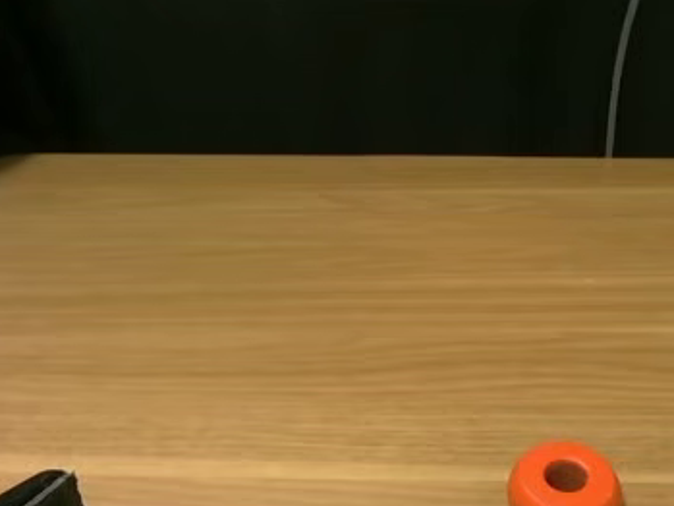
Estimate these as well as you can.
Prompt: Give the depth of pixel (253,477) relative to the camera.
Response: 323 millimetres.

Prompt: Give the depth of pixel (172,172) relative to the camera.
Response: 624 millimetres.

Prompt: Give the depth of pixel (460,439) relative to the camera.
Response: 331 millimetres.

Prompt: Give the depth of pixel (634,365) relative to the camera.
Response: 363 millimetres.

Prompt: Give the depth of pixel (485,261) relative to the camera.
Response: 466 millimetres.

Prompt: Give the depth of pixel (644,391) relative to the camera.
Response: 347 millimetres.

